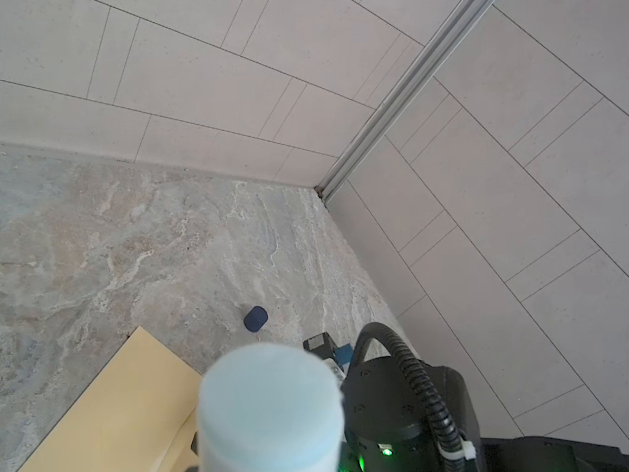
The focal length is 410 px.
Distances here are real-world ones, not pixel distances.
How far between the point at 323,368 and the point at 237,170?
2.428ft

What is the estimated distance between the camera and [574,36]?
688 mm

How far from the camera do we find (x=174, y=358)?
1.451ft

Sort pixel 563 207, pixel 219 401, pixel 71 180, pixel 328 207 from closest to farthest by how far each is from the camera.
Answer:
1. pixel 219 401
2. pixel 71 180
3. pixel 563 207
4. pixel 328 207

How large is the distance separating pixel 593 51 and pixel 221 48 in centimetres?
54.5

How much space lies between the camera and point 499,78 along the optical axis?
75.2 centimetres

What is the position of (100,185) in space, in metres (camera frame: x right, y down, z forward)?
(-0.305, -0.066, 0.538)

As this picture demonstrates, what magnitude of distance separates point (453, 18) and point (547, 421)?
65.3 cm

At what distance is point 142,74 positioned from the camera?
0.551 metres

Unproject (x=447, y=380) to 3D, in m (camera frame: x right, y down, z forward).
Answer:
(0.072, 0.076, 0.237)

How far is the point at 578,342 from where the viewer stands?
677 mm

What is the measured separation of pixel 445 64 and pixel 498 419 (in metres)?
0.602

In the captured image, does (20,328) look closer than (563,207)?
Yes

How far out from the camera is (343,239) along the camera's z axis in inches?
33.65

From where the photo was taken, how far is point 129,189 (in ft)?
1.854

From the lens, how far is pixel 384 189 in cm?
89.1

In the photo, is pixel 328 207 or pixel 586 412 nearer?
pixel 586 412
